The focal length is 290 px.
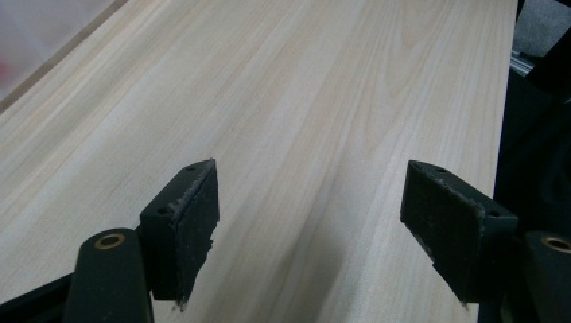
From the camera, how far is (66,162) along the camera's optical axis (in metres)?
0.123

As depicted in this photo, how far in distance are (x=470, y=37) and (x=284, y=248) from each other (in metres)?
0.194

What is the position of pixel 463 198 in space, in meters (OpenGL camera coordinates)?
(0.045, -0.009, -0.073)

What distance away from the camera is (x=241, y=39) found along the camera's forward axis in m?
0.165

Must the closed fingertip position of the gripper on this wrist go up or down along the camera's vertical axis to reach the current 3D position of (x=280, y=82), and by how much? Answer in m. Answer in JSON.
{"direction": "up", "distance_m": 0.049}

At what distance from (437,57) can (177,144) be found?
16.8 centimetres

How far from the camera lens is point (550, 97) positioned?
0.292 m

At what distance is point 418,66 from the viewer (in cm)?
18.1

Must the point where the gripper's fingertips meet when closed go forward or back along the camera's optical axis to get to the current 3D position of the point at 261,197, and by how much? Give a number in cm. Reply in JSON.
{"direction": "forward", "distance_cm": 1.9}

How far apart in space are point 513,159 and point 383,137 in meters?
0.172

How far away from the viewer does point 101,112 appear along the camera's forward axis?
0.134 m

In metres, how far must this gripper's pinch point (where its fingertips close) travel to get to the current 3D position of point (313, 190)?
0.026

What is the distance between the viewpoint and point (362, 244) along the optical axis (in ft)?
0.431

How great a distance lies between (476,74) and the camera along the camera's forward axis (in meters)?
0.187

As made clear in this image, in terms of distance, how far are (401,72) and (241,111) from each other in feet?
0.333

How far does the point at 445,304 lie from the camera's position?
127mm

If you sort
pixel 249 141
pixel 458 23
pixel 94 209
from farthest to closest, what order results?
pixel 458 23 → pixel 249 141 → pixel 94 209

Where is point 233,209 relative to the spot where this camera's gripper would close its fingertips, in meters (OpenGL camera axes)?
(-0.033, -0.014, -0.015)

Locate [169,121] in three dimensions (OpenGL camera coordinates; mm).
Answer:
(-55, 19, -138)

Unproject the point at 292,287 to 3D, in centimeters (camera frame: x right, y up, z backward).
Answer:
(0.4, -5.2, -11.9)

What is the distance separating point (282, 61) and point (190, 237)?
122 mm

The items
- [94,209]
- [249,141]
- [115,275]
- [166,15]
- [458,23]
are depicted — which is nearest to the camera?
[115,275]

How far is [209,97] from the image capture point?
147 mm

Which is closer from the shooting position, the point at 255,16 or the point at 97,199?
the point at 97,199

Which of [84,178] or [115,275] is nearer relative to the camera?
[115,275]

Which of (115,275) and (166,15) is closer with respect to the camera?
(115,275)

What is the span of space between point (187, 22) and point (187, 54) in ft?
0.075
